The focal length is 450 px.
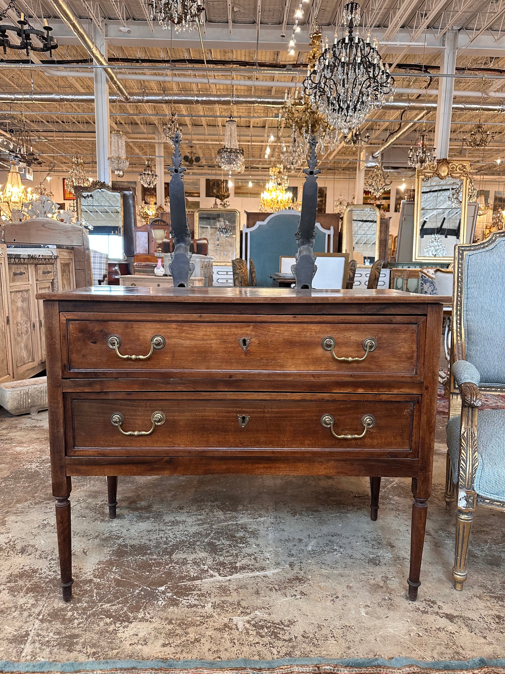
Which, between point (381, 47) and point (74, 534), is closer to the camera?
point (74, 534)

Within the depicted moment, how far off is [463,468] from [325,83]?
4811 millimetres

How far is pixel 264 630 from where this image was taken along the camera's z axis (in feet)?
4.59

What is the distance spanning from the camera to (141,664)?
4.13ft

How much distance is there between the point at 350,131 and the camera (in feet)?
26.7

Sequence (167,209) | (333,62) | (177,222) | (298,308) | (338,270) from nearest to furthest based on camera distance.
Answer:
(298,308), (177,222), (338,270), (333,62), (167,209)

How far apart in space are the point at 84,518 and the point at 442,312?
68.5 inches

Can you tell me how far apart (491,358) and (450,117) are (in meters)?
8.30

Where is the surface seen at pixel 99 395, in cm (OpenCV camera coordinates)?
(-48, 18, 144)

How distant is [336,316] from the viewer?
1.42m

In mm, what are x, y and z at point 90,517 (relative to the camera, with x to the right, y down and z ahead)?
(-732, 818, 2057)

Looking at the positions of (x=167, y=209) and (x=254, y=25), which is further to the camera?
(x=167, y=209)

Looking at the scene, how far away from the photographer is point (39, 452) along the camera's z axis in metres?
2.76

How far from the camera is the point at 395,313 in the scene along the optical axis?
142 centimetres

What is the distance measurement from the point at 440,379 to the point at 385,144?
1138 centimetres

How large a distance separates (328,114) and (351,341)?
4.84m

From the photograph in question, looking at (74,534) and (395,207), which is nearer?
(74,534)

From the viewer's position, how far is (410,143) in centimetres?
1588

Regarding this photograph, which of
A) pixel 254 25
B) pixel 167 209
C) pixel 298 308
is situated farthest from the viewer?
pixel 167 209

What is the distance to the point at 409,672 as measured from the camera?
1.25 meters

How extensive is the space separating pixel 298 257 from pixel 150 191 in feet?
59.6

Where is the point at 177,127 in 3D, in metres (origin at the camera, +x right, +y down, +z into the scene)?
(-1.43, -3.96, 8.62)

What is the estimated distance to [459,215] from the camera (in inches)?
331
